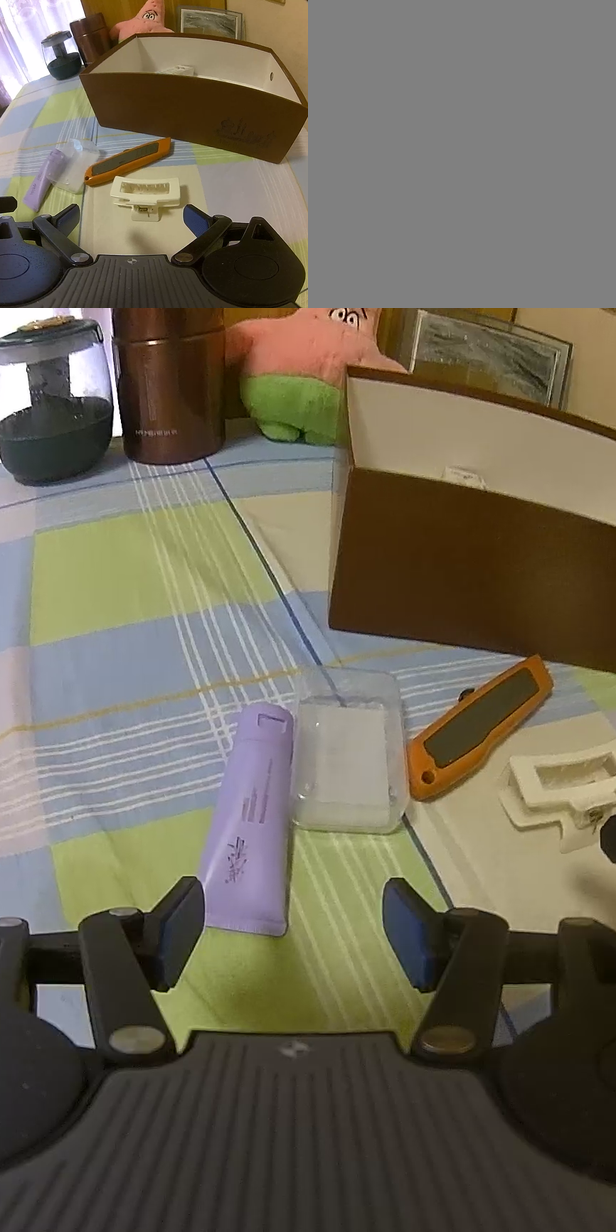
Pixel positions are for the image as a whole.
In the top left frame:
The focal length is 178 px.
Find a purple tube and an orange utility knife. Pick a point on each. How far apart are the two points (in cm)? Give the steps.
Purple tube: at (44, 179), depth ≈ 26.7 cm
Orange utility knife: at (127, 164), depth ≈ 25.5 cm
Gap across the image ≈ 13.9 cm
Depth gap = 26.7 - 25.5 = 1.2 cm
Total distance = sqrt(gap across the image^2 + depth gap^2) = sqrt(13.9^2 + 1.2^2) = 14.0 cm
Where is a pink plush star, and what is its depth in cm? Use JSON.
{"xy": [149, 16], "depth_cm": 39.8}
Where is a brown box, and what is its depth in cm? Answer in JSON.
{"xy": [191, 111], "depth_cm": 22.2}
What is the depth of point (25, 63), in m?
1.197
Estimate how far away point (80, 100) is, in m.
0.418
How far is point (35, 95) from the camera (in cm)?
51.0
